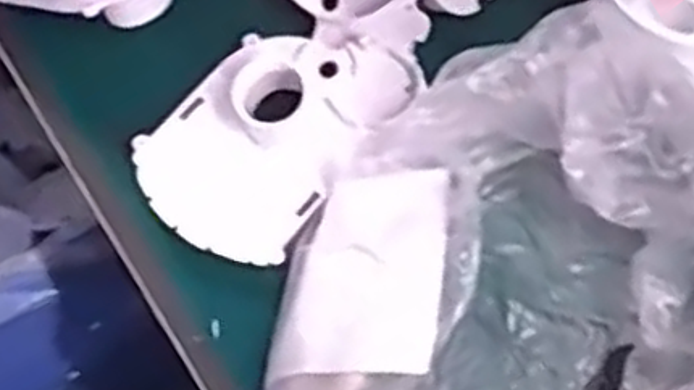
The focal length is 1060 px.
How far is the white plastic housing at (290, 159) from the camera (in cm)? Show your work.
Edges: (363, 38), (197, 249)
Actual span ≈ 9.8 cm
Apparent span = √((363 - 197)² + (249 - 38)²) = 268 px
Depth = focal length · actual span / apparent span = 1060 · 9.8 / 268 = 38.8 cm
